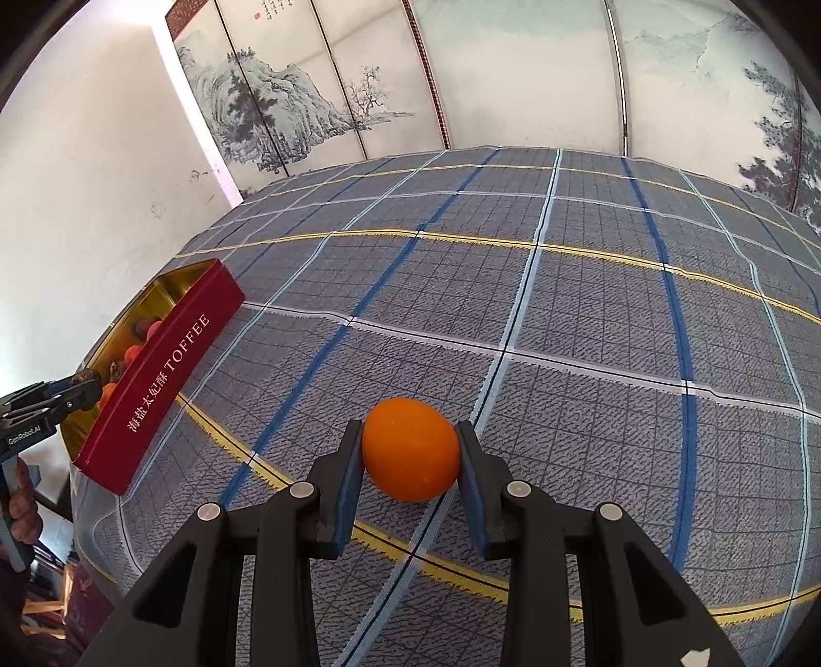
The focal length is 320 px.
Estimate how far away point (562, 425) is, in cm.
12.4
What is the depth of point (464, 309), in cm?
18.9
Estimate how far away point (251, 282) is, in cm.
30.1
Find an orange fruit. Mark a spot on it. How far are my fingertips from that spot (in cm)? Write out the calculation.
Where the fingertips would meet: pixel (411, 436), depth ≈ 12.9 cm
Orange fruit: pixel (409, 443), depth ≈ 9.6 cm
Ahead = object depth - fingertip depth = 9.6 - 12.9 = -3.3 cm
Right of the fingertips ≈ -0.1 cm
Down from the fingertips ≈ -0.7 cm
Distance = √(ahead² + right² + down²) = √((-3.3)² + (-0.1)² + (-0.7)²) = 3.4 cm
